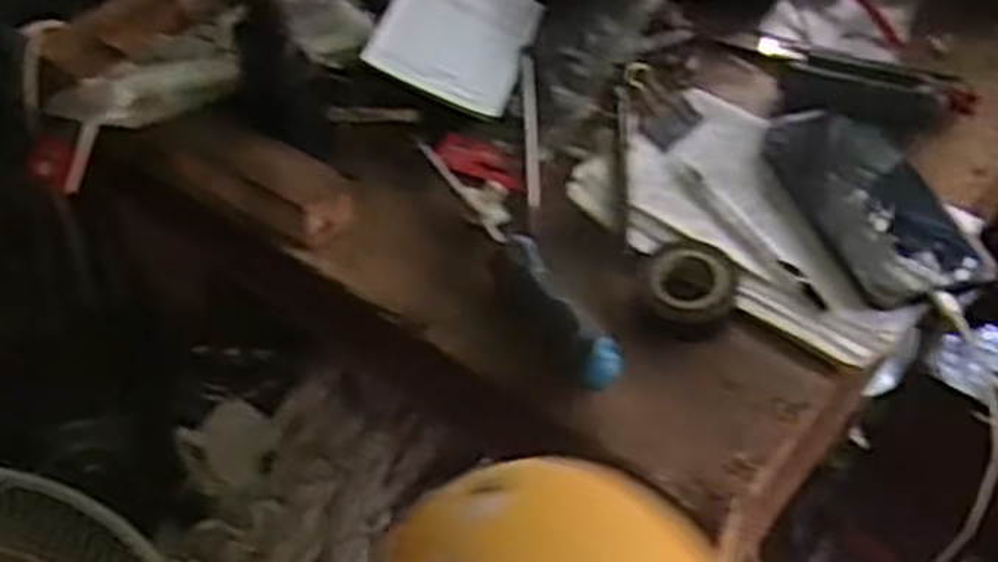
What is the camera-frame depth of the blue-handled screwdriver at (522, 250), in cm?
64.1
